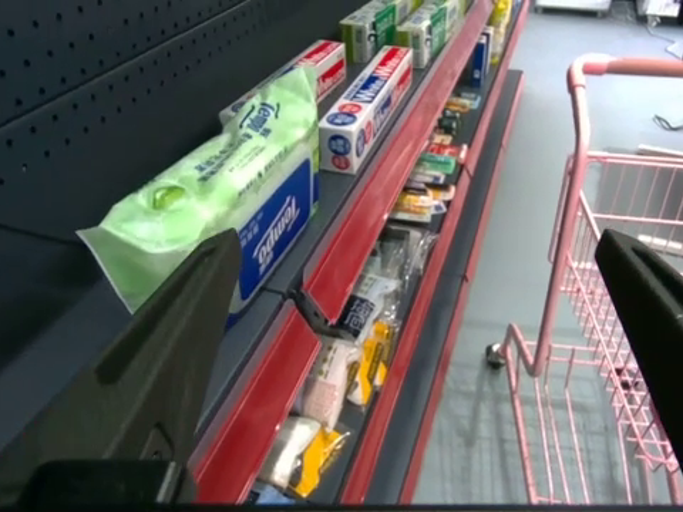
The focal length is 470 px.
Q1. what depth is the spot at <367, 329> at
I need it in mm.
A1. about 717 mm

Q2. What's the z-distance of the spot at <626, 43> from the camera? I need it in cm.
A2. about 290.7 cm

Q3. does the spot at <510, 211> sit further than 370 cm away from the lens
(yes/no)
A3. no

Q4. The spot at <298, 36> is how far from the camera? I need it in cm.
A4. about 79.1 cm

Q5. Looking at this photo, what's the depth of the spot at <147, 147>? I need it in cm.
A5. about 52.6 cm

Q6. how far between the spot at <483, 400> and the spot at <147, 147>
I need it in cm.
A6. about 105.0 cm

